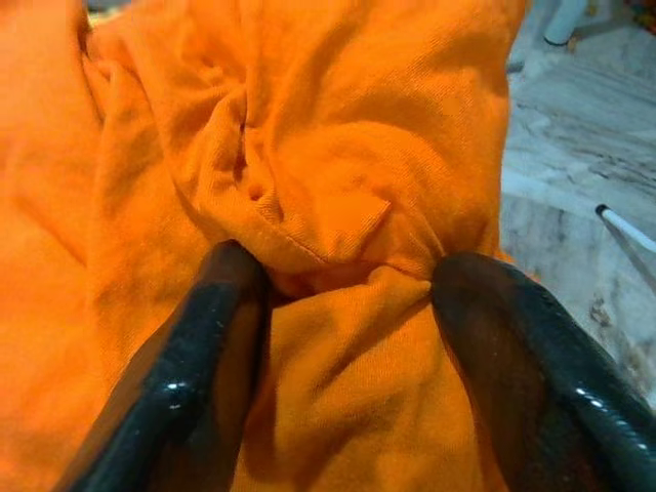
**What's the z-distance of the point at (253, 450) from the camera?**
It's about 0.085 metres away.

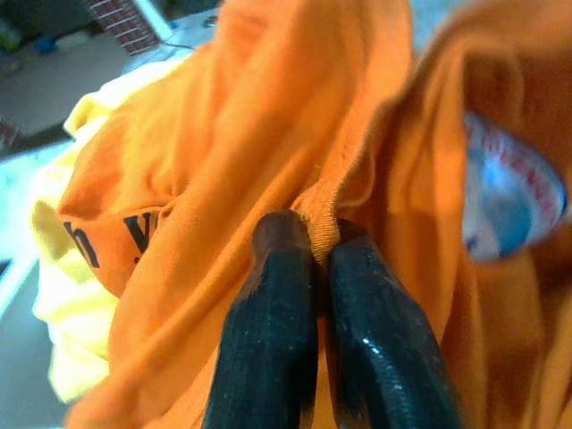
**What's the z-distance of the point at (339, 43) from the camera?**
It's about 0.109 metres away.

